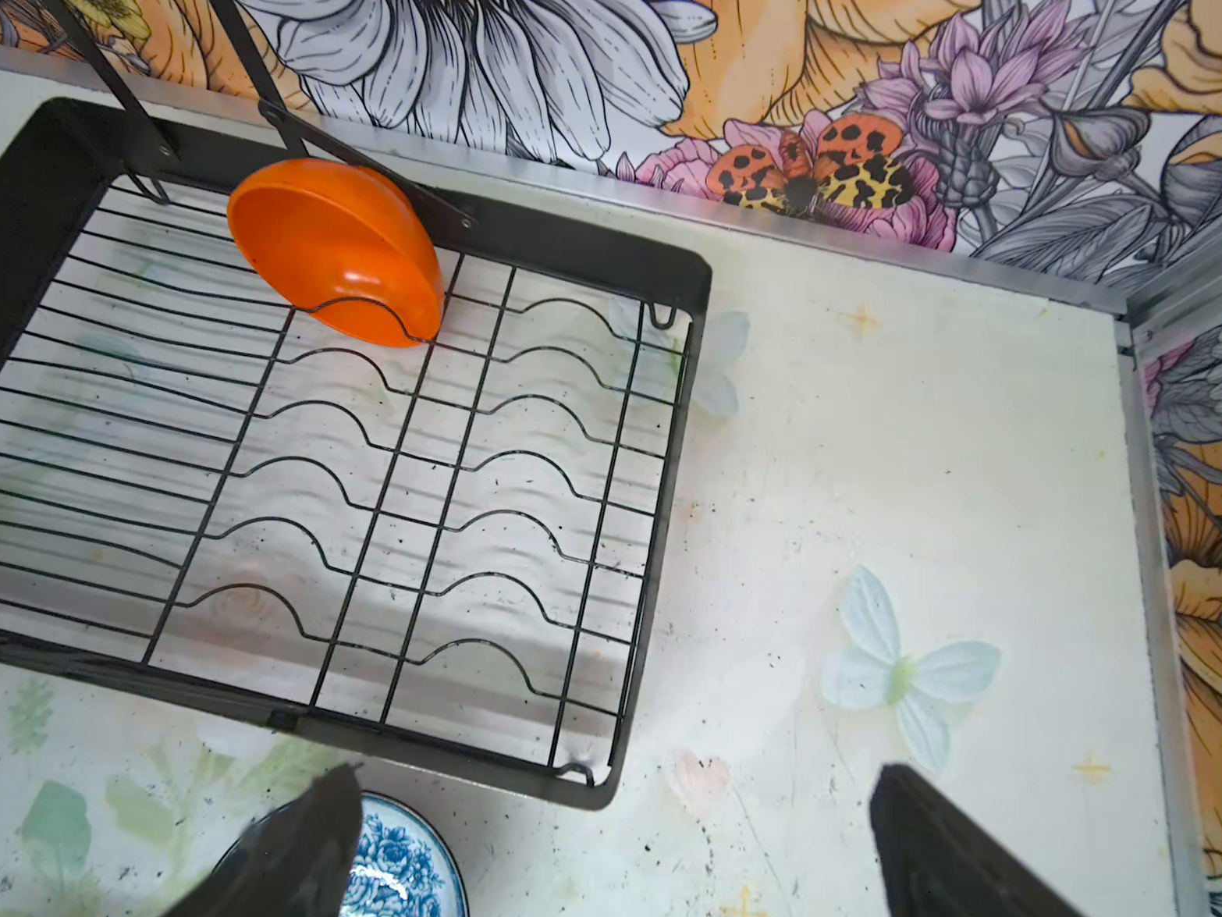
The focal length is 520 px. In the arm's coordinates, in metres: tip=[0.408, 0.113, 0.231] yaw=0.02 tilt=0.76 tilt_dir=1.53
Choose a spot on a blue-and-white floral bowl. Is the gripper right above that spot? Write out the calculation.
Blue-and-white floral bowl: pixel (407, 899)
Going straight down, the gripper lands at: (593, 710)
Gap right in the picture ≈ -0.093 m
Gap up in the picture ≈ -0.084 m
Picture right, in the arm's axes = (cos(yaw), sin(yaw)) = (cos(0.02), sin(0.02)) = (1.000, 0.020)
Picture up, in the arm's axes = (-sin(yaw), cos(yaw)) = (-0.020, 1.000)
Move = gap right × picture right + gap up × picture up = -0.093 × (1.000, 0.020) + (-0.084) × (-0.020, 1.000) = (-0.091, -0.086) m
Target = tip + move = (0.408, 0.113) + (-0.091, -0.086) = (0.317, 0.027) m
Length of the move = √((-0.091)² + (-0.086)²) = 0.125 m
Lined up (within 0.02 m)? 0.125 ≥ 0.02, so no
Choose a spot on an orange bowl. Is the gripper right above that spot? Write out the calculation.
Orange bowl: pixel (324, 225)
Going straight down, the gripper lands at: (593, 710)
Gap right in the picture ≈ -0.154 m
Gap up in the picture ≈ 0.243 m
Picture right, in the arm's axes = (cos(yaw), sin(yaw)) = (cos(0.02), sin(0.02)) = (1.000, 0.020)
Picture up, in the arm's axes = (-sin(yaw), cos(yaw)) = (-0.020, 1.000)
Move = gap right × picture right + gap up × picture up = -0.154 × (1.000, 0.020) + 0.243 × (-0.020, 1.000) = (-0.159, 0.240) m
Target = tip + move = (0.408, 0.113) + (-0.159, 0.240) = (0.249, 0.353) m
Length of the move = √((-0.159)² + 0.240²) = 0.288 m
Lined up (within 0.02 m)? 0.288 ≥ 0.02, so no
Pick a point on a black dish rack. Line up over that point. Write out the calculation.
Black dish rack: pixel (230, 512)
Going straight down, the gripper lands at: (593, 710)
Gap right in the picture ≈ -0.216 m
Gap up in the picture ≈ 0.104 m
Picture right, in the arm's axes = (cos(yaw), sin(yaw)) = (cos(0.02), sin(0.02)) = (1.000, 0.020)
Picture up, in the arm's axes = (-sin(yaw), cos(yaw)) = (-0.020, 1.000)
Move = gap right × picture right + gap up × picture up = -0.216 × (1.000, 0.020) + 0.104 × (-0.020, 1.000) = (-0.218, 0.100) m
Target = tip + move = (0.408, 0.113) + (-0.218, 0.100) = (0.190, 0.213) m
Length of the move = √((-0.218)² + 0.100²) = 0.240 m
Lined up already (within 0.02 m)? 0.240 ≥ 0.02, so no
